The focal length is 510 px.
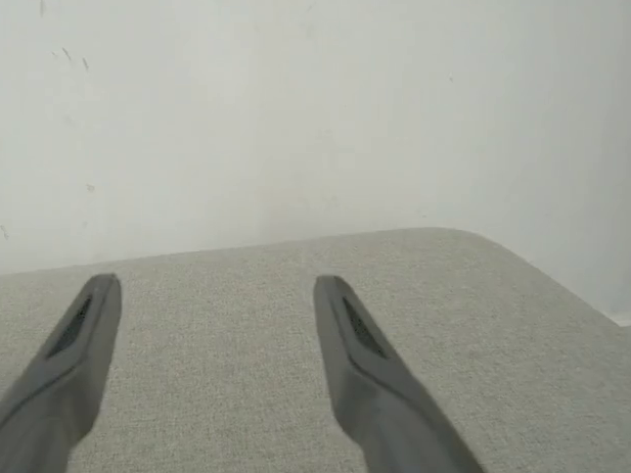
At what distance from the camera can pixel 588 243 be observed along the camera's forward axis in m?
0.83

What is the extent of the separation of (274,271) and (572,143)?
488mm

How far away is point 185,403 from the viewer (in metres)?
0.30

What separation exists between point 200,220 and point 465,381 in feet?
1.37

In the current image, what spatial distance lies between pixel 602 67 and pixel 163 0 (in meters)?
0.55

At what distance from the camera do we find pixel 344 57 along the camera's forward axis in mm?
612

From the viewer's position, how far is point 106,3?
0.52m

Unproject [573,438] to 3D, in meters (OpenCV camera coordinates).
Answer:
(0.138, 0.111, 0.303)

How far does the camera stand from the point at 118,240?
0.64m

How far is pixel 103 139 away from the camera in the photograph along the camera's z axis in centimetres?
58.2

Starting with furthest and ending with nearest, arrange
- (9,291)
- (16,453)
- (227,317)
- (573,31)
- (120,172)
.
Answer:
(573,31) > (120,172) > (9,291) > (227,317) > (16,453)

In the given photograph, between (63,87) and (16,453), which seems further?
(63,87)

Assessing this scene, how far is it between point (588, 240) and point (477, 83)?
32.0 centimetres

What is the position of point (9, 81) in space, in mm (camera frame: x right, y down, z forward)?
(-350, -180, 525)

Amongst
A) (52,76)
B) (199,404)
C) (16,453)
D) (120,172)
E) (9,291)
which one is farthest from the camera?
(120,172)

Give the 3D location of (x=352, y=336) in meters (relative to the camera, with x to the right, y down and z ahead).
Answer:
(0.006, 0.018, 0.092)

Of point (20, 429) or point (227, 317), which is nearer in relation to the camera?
point (20, 429)

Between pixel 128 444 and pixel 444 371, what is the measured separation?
20.3 centimetres

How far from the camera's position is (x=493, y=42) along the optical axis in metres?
0.65

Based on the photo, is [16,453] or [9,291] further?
[9,291]

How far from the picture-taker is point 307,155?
0.66 metres

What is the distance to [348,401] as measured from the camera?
88mm

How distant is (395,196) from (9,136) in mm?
502
